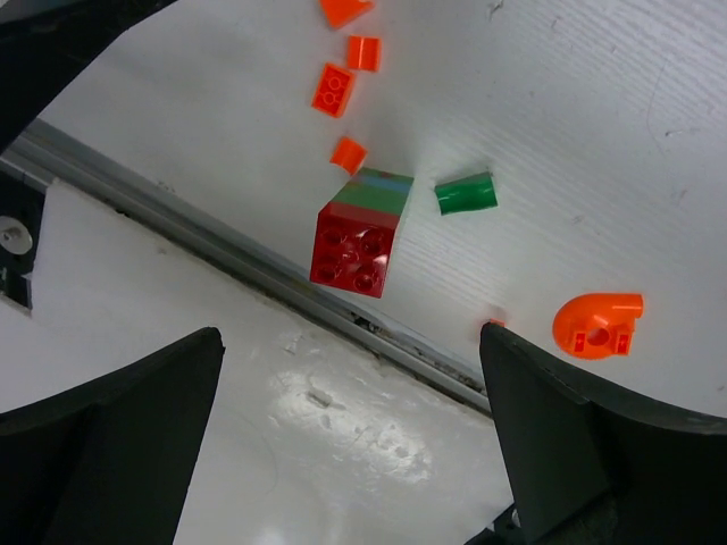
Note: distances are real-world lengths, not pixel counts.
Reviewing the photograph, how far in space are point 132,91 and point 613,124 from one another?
0.27m

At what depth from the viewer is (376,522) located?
38.5 cm

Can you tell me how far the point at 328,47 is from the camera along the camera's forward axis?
0.781 feet

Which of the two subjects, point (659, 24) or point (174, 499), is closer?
point (174, 499)

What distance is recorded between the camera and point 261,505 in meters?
0.40

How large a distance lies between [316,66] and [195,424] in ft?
0.64

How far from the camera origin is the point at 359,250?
0.18m

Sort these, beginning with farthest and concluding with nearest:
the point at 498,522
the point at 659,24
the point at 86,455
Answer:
1. the point at 498,522
2. the point at 659,24
3. the point at 86,455

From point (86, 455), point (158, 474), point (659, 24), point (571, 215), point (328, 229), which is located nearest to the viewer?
point (86, 455)

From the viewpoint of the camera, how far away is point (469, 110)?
9.42 inches

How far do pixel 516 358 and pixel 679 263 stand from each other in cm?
20.3

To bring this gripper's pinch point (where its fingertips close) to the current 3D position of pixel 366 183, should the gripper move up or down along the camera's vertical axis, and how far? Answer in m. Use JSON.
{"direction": "up", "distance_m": 0.066}

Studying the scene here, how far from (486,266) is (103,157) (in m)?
0.26

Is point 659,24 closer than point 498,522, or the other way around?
point 659,24

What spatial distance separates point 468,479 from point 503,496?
0.104 feet

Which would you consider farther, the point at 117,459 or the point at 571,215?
the point at 571,215

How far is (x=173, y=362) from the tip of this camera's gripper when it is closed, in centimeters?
5.7

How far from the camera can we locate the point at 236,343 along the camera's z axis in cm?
33.0

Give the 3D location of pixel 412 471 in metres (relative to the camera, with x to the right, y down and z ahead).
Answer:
(0.037, 0.155, 0.354)

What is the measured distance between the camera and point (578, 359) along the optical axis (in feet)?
0.95

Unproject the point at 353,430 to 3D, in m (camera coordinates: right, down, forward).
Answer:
(-0.009, 0.120, 0.346)

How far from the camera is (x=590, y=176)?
24.3 cm

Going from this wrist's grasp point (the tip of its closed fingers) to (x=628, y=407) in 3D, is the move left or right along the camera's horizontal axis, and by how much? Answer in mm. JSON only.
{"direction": "right", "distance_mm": 51}

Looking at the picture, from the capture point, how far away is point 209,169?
0.28 meters

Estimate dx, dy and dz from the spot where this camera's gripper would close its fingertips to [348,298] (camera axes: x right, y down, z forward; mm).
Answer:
(-7, -4, 151)

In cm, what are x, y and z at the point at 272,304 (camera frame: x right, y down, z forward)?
(-6.5, 2.0, 31.2)
